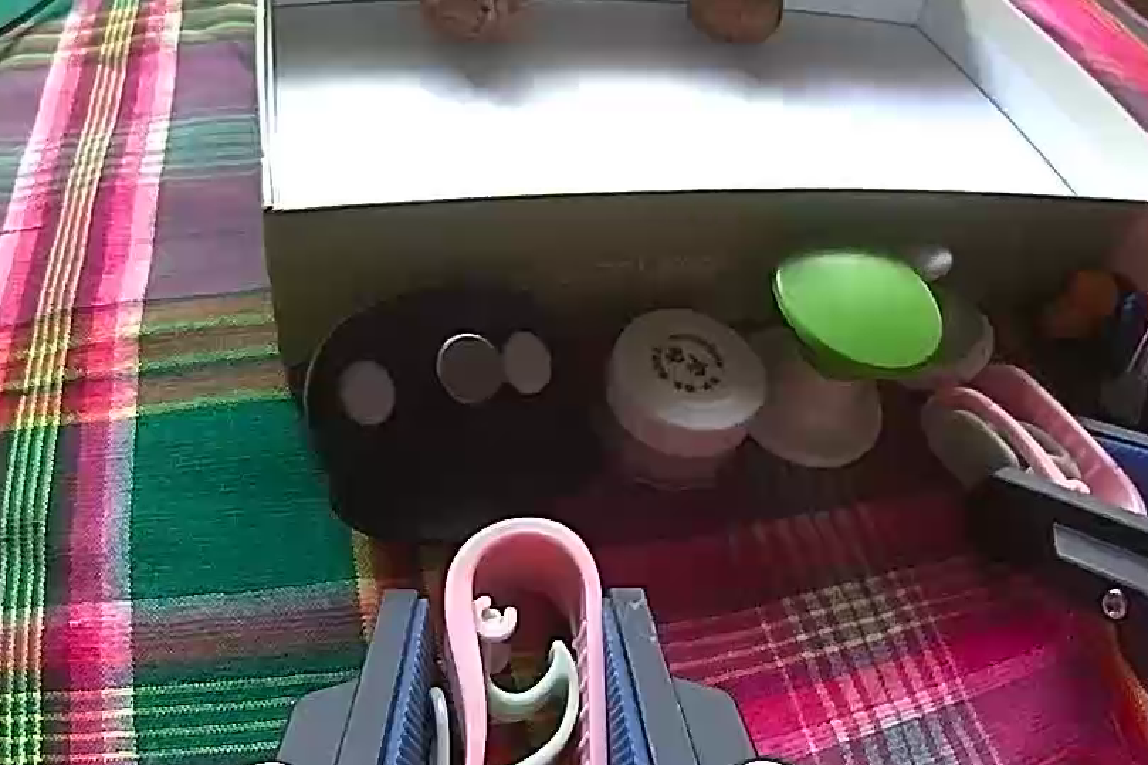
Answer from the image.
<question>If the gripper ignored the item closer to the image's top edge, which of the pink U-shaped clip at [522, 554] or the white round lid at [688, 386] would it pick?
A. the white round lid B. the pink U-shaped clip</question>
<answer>B. the pink U-shaped clip</answer>
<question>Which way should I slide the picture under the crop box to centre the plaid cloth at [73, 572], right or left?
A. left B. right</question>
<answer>B. right</answer>
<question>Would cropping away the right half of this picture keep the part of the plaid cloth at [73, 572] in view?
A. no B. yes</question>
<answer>B. yes</answer>
